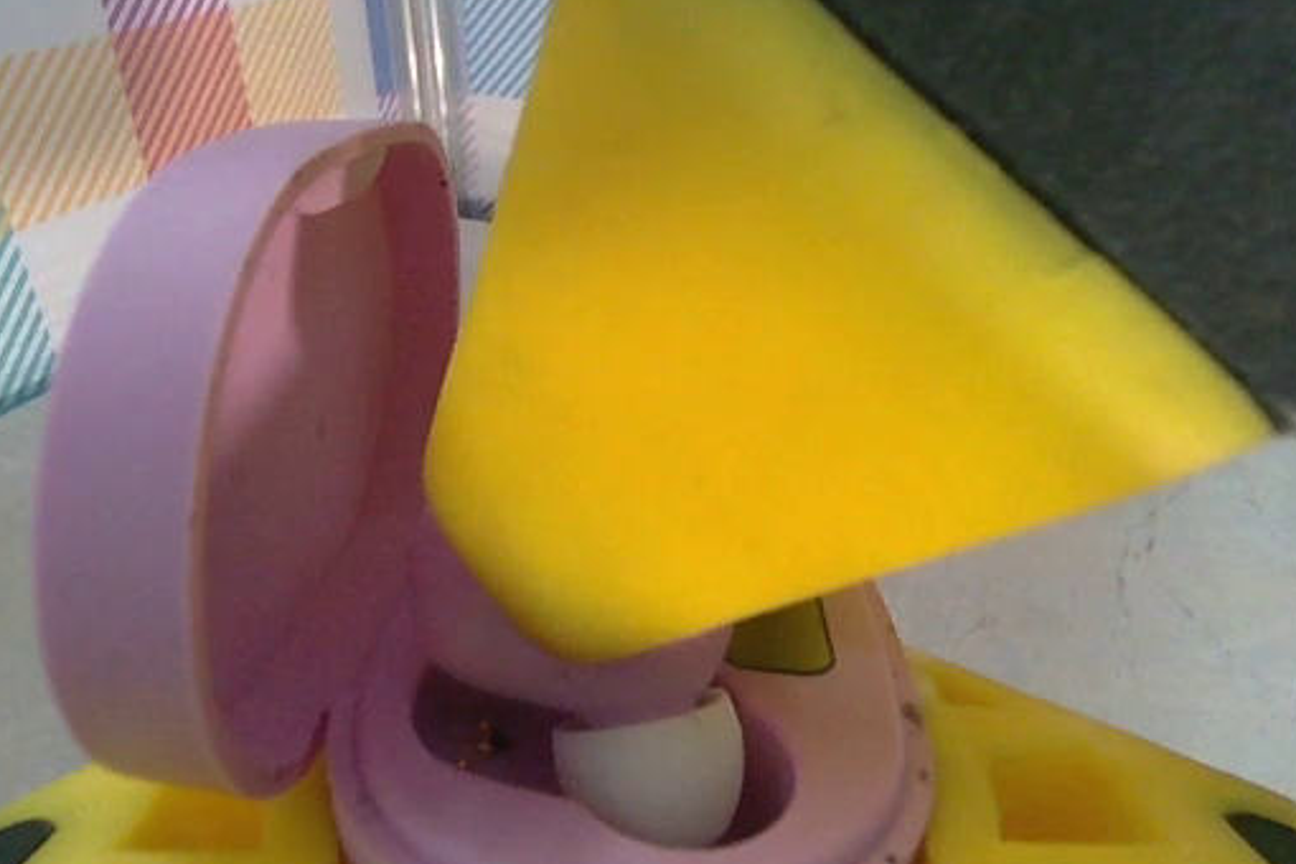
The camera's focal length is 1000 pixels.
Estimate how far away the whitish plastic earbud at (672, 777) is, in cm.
5.8
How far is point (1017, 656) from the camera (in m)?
0.357
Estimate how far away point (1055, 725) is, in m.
0.069
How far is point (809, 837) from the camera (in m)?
0.054
